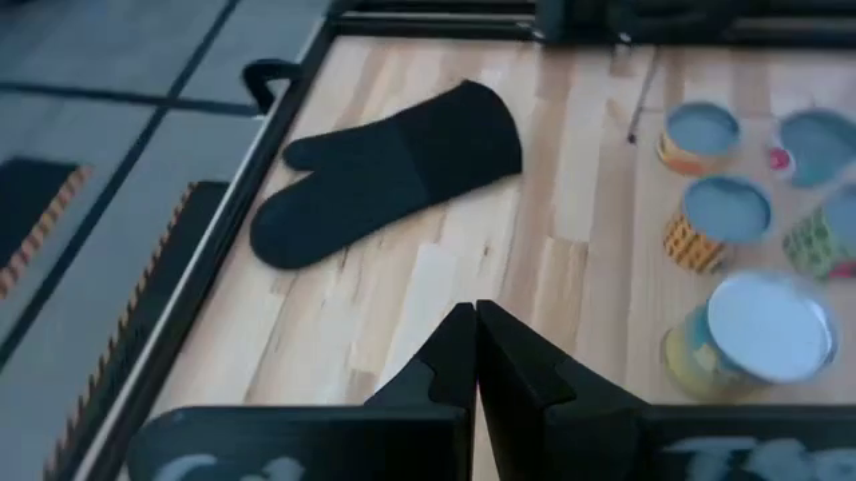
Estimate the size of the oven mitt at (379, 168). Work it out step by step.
Actual size ~ 33.5 cm
Opposite edges: (251, 225), (509, 112)
Size in the image = sqrt((509 - 251)**2 + (225 - 112)**2) = 282 px
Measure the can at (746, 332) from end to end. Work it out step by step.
Actual size ~ 11.1 cm
Opposite edges: (664, 356), (828, 310)
Size in the image = sqrt((828 - 664)**2 + (356 - 310)**2) = 170 px
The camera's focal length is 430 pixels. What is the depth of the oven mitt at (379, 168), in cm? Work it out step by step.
Depth = focal length * actual size / size in the image = 430 * 33.5 / 282 = 51.1 cm
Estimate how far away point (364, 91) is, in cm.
60.6
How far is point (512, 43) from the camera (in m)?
0.602
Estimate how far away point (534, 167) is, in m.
0.502
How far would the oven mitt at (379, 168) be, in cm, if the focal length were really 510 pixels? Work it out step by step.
Depth = focal length * actual size / size in the image = 510 * 33.5 / 282 = 60.6 cm
